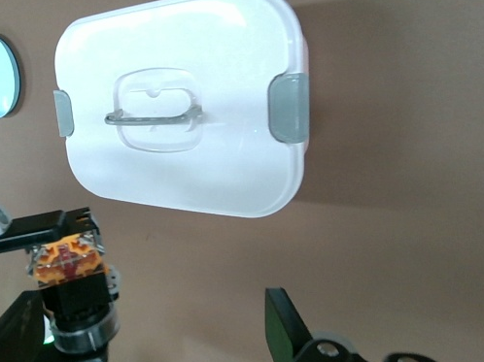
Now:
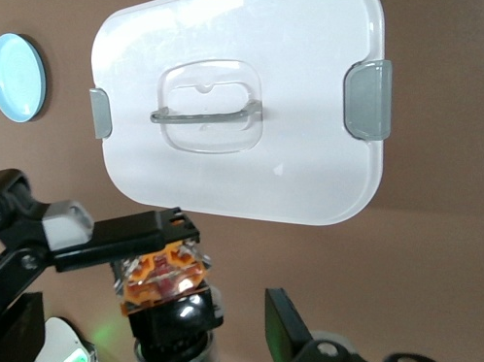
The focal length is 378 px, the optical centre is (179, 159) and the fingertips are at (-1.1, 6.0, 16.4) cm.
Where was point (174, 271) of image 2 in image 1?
[75, 257]
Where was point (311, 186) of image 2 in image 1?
[244, 183]
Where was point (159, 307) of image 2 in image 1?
[64, 284]
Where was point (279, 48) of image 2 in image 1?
[215, 59]
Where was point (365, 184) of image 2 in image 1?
[288, 182]
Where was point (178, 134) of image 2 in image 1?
[131, 134]
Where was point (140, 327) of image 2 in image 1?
[51, 301]
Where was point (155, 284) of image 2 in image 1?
[60, 267]
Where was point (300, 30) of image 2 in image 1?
[232, 44]
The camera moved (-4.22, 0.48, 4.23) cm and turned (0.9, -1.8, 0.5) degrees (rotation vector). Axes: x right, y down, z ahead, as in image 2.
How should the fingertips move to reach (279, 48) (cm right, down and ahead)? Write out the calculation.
Match in image 1: (215, 59)
Lens distortion: small
With the camera's turn undone = (215, 59) rotated by (-0.9, 1.8, -0.5) degrees = (226, 65)
Disparity in x = 226 - 279 = -53 px
Pixels from centre = 226 - 179 = 47 px
Depth = (focal length · move right - pixels from centre · move ahead) / disparity = (378 · (-4.22) - 47 · 4.23) / (-53) = (-1595.16 - 198.81) / (-53) = -1793.97 / (-53) = 33.8 cm
Right of the camera ≈ 9.0 cm
Down from the camera ≈ -10.0 cm
From the fingertips = (right, down, depth) - fingertips = (9.0, -10.0, 33.8) - (-1.1, 6.0, 16.4) = (10.1, -16.0, 17.4) cm
Between the fingers? no
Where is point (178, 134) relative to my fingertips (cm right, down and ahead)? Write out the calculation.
Match in image 1: (131, 134)
Lens distortion: small
With the camera's turn undone = (131, 134) rotated by (-0.9, 1.8, -0.5) degrees = (143, 140)
Disparity in x = 143 - 178 = -35 px
Pixels from centre = 143 - 179 = -36 px
Depth = (focal length · move right - pixels from centre · move ahead) / disparity = (378 · (-4.22) - (-36) · 4.23) / (-35) = (-1595.16 - (-152.28)) / (-35) = -1442.88 / (-35) = 41.2 cm
Right of the camera = (x - centre x) · depth / focal length = (178 - 179) · 41.2 / 378 = -0.1 cm
Down from the camera = (y - centre y) · depth / focal length = (134 - 159) · 41.2 / 378 = -2.7 cm
From the fingertips = (right, down, depth) - fingertips = (-0.1, -2.7, 41.2) - (-1.1, 6.0, 16.4) = (1.0, -8.7, 24.8) cm
Between the fingers? no
